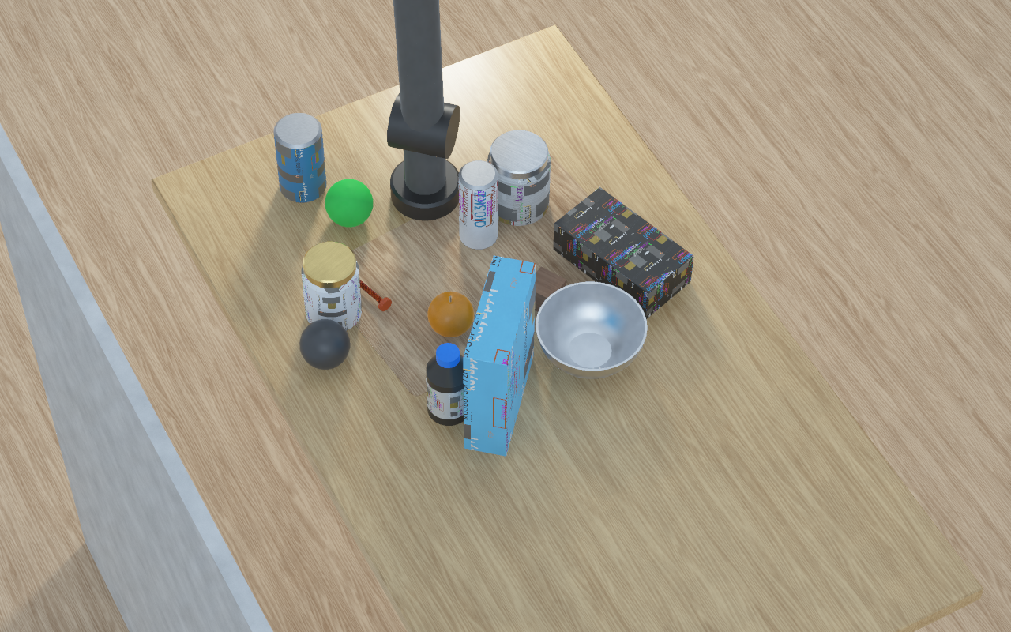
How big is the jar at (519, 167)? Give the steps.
True size: about 13.2 cm
Edge pixels: (513, 131), (530, 223)
Size in the image = sqrt((530 - 513)^2 + (223 - 131)^2) = 94 px
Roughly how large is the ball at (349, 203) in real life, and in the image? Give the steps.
True size: about 6.5 cm
Edge pixels: (349, 179), (349, 227)
Size in the image = 227 - 179 = 48 px
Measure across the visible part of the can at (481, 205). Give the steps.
True size: about 5.2 cm
Edge pixels: (459, 205), (497, 205)
Size in the image = 497 - 459 = 38 px
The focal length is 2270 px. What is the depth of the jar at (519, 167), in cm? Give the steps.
Depth = focal length * true size / size in the image = 2270 * 13.2 / 94 = 318.8 cm
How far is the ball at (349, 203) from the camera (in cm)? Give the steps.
Depth = focal length * true size / size in the image = 2270 * 6.5 / 48 = 307.4 cm
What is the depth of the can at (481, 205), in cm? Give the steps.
Depth = focal length * true size / size in the image = 2270 * 5.2 / 38 = 310.6 cm
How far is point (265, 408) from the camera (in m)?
3.972
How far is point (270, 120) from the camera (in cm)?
437.9
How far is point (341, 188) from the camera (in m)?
3.110
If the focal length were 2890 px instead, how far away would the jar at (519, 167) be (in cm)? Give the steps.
Depth = focal length * true size / size in the image = 2890 * 13.2 / 94 = 405.8 cm
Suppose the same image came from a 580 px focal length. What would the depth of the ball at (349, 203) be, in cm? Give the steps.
Depth = focal length * true size / size in the image = 580 * 6.5 / 48 = 78.5 cm
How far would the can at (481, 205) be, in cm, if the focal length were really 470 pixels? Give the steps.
Depth = focal length * true size / size in the image = 470 * 5.2 / 38 = 64.3 cm
